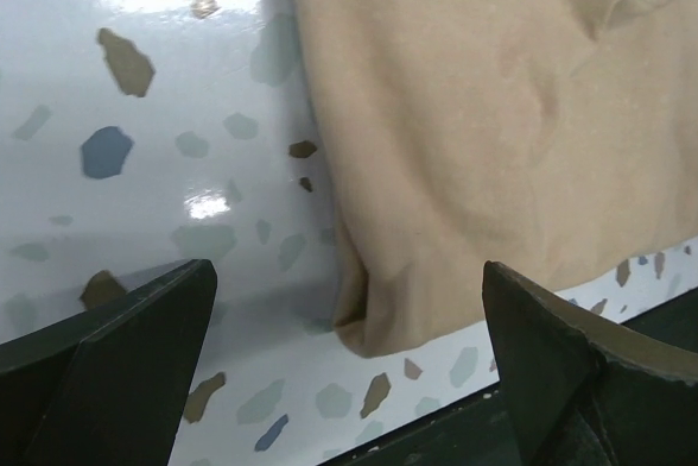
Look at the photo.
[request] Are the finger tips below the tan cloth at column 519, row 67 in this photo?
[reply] Yes.
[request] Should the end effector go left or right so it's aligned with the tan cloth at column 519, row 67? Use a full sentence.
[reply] The tan cloth at column 519, row 67 lies to the gripper's right.
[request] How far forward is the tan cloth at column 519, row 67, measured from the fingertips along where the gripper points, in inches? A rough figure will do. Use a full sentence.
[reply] Only counting the approach direction, the tan cloth at column 519, row 67 is forward of the fingertip plane by 3 inches.
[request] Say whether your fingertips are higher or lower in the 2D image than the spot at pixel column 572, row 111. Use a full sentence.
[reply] In the 2D image, the fingertips appear lower than the spot at pixel column 572, row 111.
